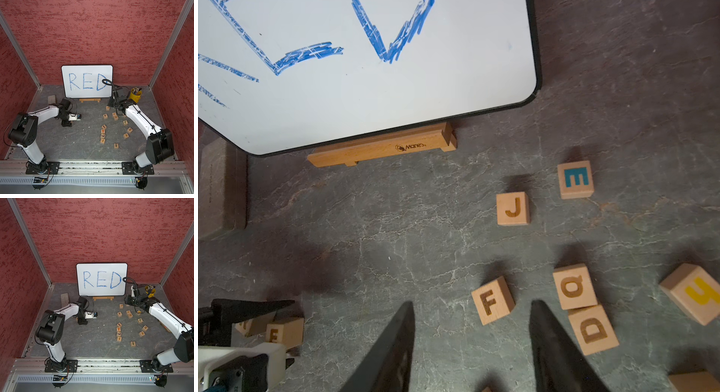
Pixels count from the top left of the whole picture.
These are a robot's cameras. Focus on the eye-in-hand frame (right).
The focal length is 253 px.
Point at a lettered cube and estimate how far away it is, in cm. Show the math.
Location: (574, 287)
Endpoints: (557, 292), (591, 283)
Size in pixels = √((591 − 557)² + (292 − 283)²) = 35 px
Physical size ≈ 3.0 cm
Distance from the camera = focal length × physical size ÷ size in pixels = 253 × 3.0 ÷ 35 = 21.7 cm
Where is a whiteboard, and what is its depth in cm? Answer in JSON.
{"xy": [347, 101], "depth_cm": 27.1}
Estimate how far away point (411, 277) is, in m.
0.305
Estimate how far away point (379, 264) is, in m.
0.323
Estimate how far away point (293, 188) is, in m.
0.404
